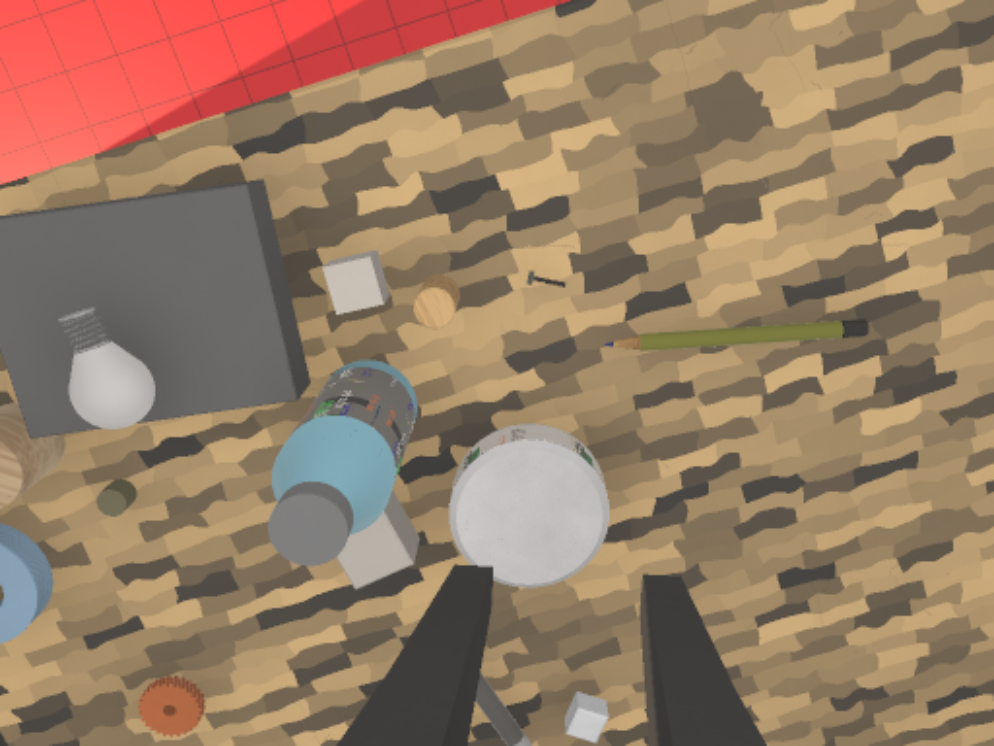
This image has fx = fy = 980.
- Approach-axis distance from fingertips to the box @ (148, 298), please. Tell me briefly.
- I'd say 32.0 cm.
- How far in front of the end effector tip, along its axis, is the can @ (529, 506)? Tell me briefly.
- 33.4 cm.
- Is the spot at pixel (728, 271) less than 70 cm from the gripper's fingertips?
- Yes
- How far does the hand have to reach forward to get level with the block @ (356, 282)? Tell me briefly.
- About 33.6 cm.
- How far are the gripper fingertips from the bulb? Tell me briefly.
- Something like 36.2 cm.
